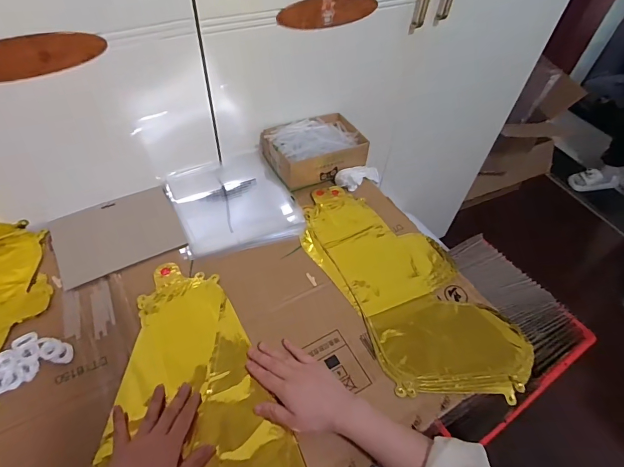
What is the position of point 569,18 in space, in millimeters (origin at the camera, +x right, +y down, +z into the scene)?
(1427, -1193, 2052)

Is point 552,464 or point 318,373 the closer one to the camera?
point 318,373

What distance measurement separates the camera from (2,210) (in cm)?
62.0

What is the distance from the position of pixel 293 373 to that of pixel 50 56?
53.3cm

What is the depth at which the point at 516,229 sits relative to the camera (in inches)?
76.81

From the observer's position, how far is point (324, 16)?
25.60 inches

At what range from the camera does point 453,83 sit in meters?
1.233

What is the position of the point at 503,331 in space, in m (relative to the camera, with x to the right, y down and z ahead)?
(0.304, 0.157, 0.589)

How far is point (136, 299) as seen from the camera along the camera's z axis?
0.571m

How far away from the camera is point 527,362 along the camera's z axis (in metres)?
0.562

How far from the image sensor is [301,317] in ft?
1.878

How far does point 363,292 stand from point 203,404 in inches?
11.23

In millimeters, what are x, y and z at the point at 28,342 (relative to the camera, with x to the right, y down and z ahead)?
(-392, 152, 514)

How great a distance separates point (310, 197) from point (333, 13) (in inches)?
13.08

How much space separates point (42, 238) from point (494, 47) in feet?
4.051

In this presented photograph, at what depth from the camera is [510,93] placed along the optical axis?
3.837 ft

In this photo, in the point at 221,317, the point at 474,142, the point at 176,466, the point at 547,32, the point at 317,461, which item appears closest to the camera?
the point at 176,466

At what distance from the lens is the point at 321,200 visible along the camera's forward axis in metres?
0.729

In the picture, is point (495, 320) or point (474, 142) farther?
point (474, 142)

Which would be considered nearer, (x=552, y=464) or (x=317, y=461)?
(x=317, y=461)

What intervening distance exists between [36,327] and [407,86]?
1254 millimetres

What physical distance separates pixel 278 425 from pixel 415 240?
0.387m

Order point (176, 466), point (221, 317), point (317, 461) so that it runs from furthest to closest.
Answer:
point (221, 317) → point (317, 461) → point (176, 466)
